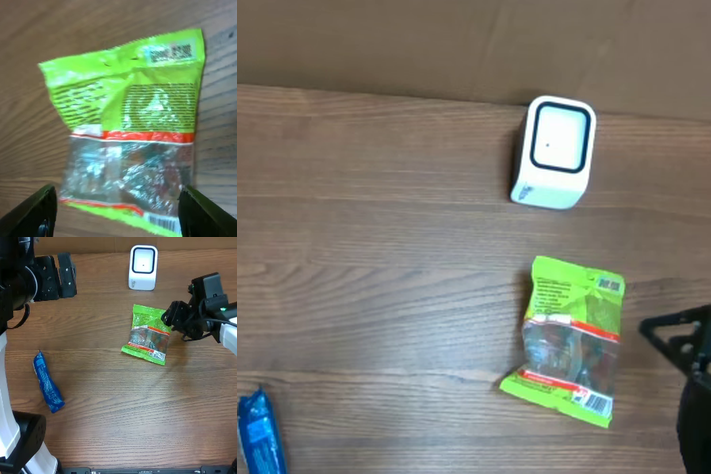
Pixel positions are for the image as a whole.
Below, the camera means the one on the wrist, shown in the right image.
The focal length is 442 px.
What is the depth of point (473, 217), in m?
0.583
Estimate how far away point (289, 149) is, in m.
0.577
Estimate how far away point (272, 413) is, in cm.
47.6
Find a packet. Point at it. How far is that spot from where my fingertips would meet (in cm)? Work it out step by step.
Where the fingertips would meet: pixel (440, 396), depth ≈ 9.5 cm
Packet: pixel (570, 338), depth ≈ 52.9 cm
Forward = object depth - fingertip depth = 52.9 - 9.5 = 43.4 cm
Right of the fingertips ≈ 15.2 cm
Down from the fingertips ≈ 8.5 cm
Distance = sqrt(forward^2 + right^2 + down^2) = sqrt(43.4^2 + 15.2^2 + 8.5^2) = 46.8 cm
